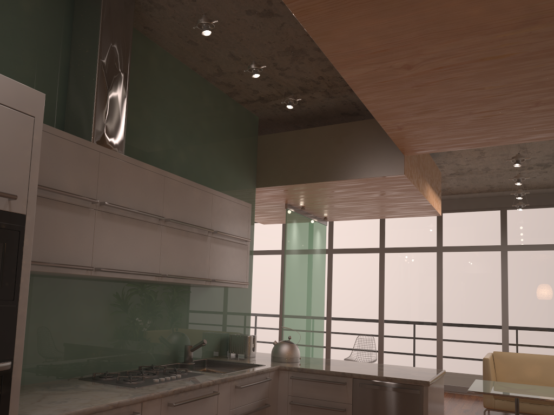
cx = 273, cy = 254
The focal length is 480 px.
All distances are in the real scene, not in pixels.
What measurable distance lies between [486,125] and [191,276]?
97.1 inches

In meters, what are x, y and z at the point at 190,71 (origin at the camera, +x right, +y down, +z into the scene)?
(-0.72, -1.57, 4.11)

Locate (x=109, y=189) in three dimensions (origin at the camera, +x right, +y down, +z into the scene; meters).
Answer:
(-0.96, -0.38, 2.78)

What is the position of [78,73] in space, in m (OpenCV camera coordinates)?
(-1.19, -1.10, 2.92)

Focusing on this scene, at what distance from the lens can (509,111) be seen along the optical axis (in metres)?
3.31

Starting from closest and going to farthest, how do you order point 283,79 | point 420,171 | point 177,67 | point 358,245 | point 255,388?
point 255,388 < point 177,67 < point 283,79 < point 420,171 < point 358,245

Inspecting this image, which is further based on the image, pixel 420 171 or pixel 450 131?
pixel 420 171

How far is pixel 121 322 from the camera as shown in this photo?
3369 mm

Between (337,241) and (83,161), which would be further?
(337,241)

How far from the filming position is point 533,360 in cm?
647

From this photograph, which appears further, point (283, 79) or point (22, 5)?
point (283, 79)

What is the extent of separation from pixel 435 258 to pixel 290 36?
5.81m

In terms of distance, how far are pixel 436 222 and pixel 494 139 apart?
4.73 meters

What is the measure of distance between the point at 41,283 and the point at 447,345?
23.0 feet

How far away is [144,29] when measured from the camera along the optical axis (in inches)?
139

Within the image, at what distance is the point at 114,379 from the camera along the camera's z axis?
2.97 meters

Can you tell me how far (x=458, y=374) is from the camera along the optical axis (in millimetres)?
8026

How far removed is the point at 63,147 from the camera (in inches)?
98.9

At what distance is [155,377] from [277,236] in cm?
696

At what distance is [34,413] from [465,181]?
22.8ft

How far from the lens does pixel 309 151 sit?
190 inches

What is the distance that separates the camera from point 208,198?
3655 millimetres

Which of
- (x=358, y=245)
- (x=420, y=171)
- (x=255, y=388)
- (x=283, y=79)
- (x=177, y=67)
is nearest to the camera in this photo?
(x=255, y=388)
